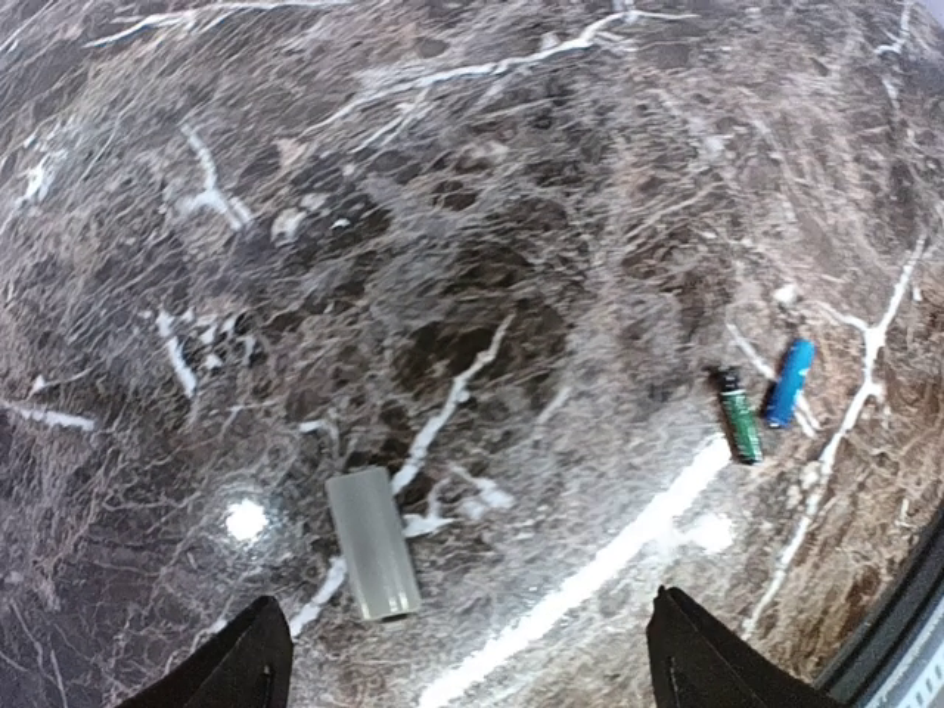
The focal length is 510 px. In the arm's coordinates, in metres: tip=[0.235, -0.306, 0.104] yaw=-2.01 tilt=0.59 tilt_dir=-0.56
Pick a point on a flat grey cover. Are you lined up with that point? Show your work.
Flat grey cover: at (373, 543)
Spot straight below the gripper: (451, 541)
Error right in the image ≈ -0.028 m
Error up in the image ≈ 0.001 m
Image right, in the arm's axes = (cos(yaw), sin(yaw)) = (cos(-2.01), sin(-2.01)) = (-0.425, -0.905)
Image up, in the arm's axes = (-sin(yaw), cos(yaw)) = (0.905, -0.425)
Move = error right × image right + error up × image up = -0.028 × (-0.425, -0.905) + 0.001 × (0.905, -0.425) = (0.013, 0.025) m
Goal = tip + move = (0.235, -0.306) + (0.013, 0.025) = (0.248, -0.281) m
Length of the move = √(0.013² + 0.025²) = 0.028 m
Lined up (within 0.02 m)? 0.028 ≥ 0.02, so no
